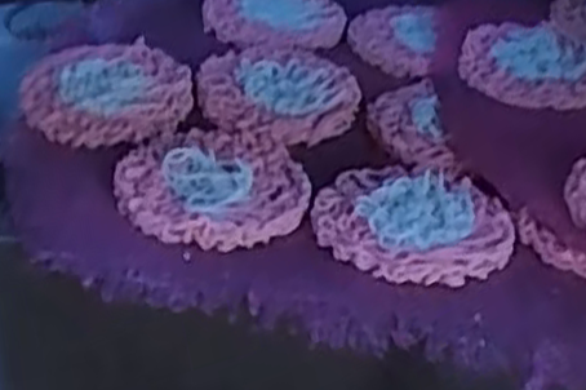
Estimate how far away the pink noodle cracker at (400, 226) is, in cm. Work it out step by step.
Endpoints: (310, 217), (515, 234)
Physical span ≈ 8.2 cm
Apparent span = √((515 − 310)² + (234 − 217)²) = 206 px
Focal length ≈ 1020 px
Distance = focal length × physical span / apparent span = 1020 × 8.2 / 206 = 40.6 cm
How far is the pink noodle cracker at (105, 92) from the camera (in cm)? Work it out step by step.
Endpoints: (17, 108), (192, 81)
Physical span ≈ 8.2 cm
Apparent span = √((192 − 17)² + (108 − 81)²) = 177 px
Distance = focal length × physical span / apparent span = 1020 × 8.2 / 177 = 47.3 cm
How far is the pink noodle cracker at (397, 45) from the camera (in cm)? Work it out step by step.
Endpoints: (346, 39), (437, 39)
Physical span ≈ 4.8 cm
Apparent span = 437 − 346 = 91 px
Distance = focal length × physical span / apparent span = 1020 × 4.8 / 91 = 53.8 cm
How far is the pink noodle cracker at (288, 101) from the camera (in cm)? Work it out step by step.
Endpoints: (197, 72), (357, 112)
Physical span ≈ 8.0 cm
Apparent span = √((357 − 197)² + (112 − 72)²) = 165 px
Distance = focal length × physical span / apparent span = 1020 × 8.0 / 165 = 49.5 cm
